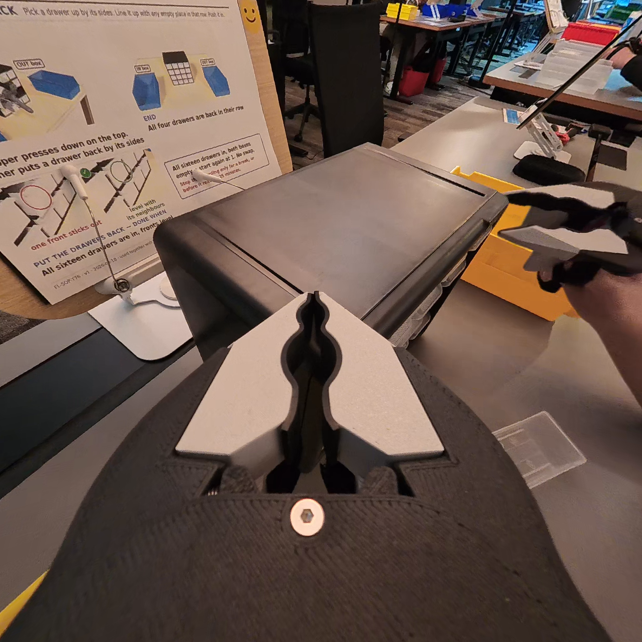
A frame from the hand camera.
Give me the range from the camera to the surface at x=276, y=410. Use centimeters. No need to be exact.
7
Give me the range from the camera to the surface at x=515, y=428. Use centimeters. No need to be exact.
35
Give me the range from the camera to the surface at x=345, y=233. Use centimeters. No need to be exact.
20
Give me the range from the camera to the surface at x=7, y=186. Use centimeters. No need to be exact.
19
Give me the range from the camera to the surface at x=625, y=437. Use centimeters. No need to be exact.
36
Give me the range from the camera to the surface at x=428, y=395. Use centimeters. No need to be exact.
8
